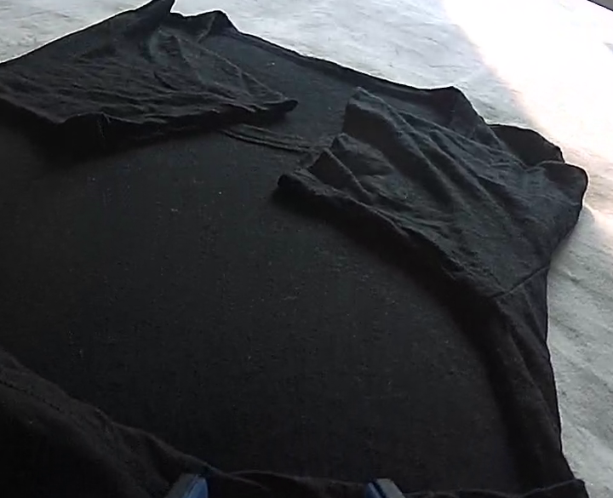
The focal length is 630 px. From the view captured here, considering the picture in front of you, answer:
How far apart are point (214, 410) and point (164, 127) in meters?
0.17

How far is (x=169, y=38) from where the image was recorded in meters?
0.41

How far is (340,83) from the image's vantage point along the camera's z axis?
1.330ft

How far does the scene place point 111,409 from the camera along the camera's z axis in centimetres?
16.6

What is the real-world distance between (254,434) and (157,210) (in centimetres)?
11.3

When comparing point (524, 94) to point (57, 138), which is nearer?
point (57, 138)

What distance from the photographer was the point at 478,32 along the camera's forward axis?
0.64 metres

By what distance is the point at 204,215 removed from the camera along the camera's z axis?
0.824 ft

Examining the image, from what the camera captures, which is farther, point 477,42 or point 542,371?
point 477,42

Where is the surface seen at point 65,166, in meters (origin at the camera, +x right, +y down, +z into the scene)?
(-0.104, -0.038, 0.262)

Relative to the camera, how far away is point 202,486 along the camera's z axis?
0.12 metres

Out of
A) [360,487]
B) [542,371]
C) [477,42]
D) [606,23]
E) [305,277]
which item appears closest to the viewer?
[360,487]

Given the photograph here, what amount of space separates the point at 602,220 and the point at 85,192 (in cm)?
27.4

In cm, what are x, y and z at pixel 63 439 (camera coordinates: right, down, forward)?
(-6.2, 4.7, 14.8)

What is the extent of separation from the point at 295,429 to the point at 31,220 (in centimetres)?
13.2

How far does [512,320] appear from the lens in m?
0.22

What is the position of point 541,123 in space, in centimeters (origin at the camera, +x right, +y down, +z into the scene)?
(17.4, -9.7, 44.2)

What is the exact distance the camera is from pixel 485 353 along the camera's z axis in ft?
0.71

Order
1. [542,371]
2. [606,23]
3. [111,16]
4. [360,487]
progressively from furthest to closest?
[606,23] → [111,16] → [542,371] → [360,487]

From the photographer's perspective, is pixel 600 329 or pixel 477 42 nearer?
pixel 600 329

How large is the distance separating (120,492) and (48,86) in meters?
0.25

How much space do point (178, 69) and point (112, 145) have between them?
94 mm

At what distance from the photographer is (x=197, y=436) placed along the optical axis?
165 mm
